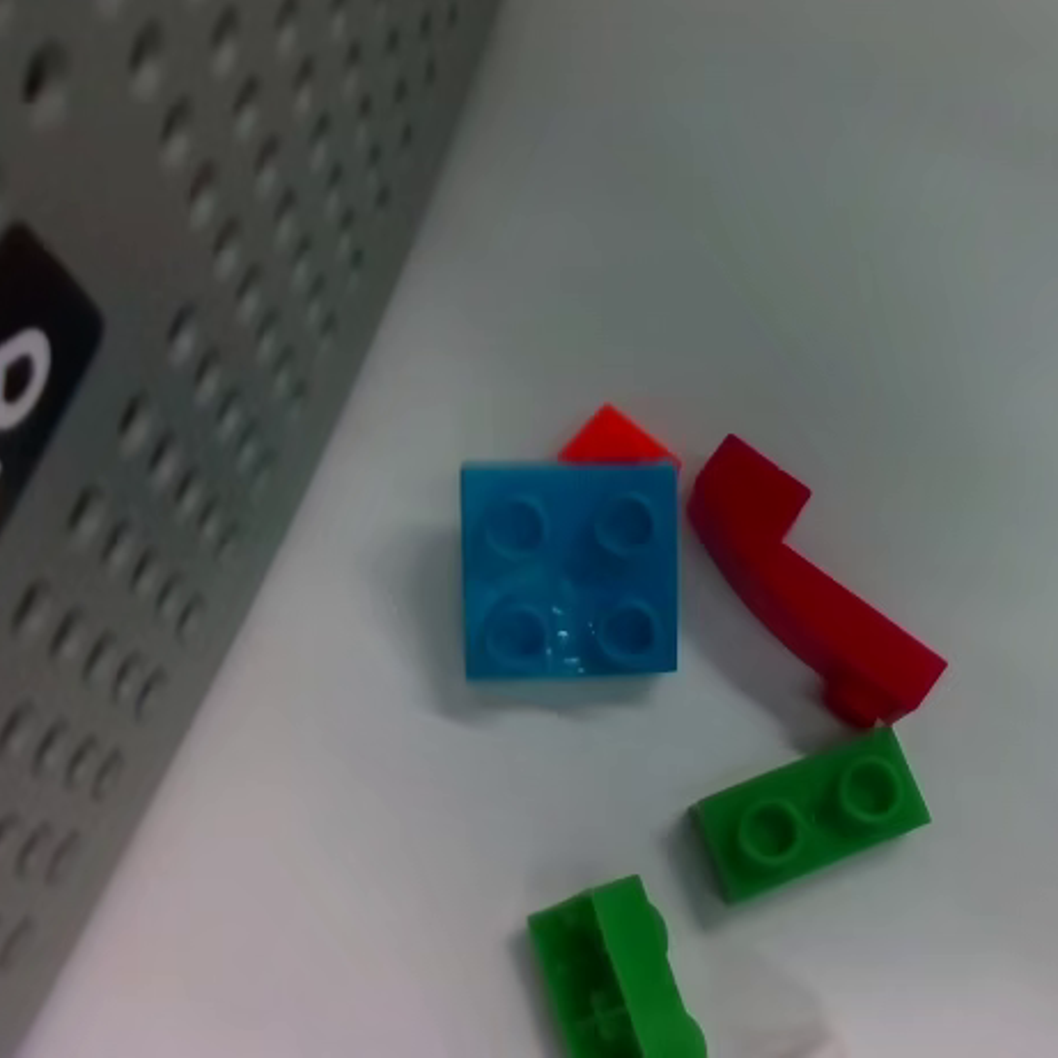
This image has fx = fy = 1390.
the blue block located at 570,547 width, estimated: 3.1 centimeters
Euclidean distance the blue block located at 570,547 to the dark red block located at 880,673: 4.8 centimeters
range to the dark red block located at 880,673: 20.2 centimeters
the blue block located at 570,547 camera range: 19.8 centimeters
